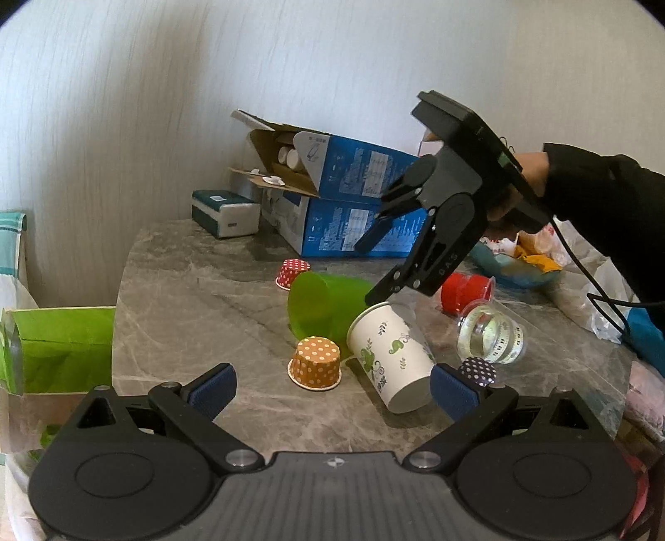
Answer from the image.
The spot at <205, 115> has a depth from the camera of 528 millimeters.
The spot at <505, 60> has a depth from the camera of 808 millimeters.
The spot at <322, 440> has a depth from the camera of 216 millimeters.
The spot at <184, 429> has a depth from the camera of 67 millimeters.
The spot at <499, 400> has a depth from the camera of 85 millimeters.
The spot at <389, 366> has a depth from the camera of 240 millimeters.
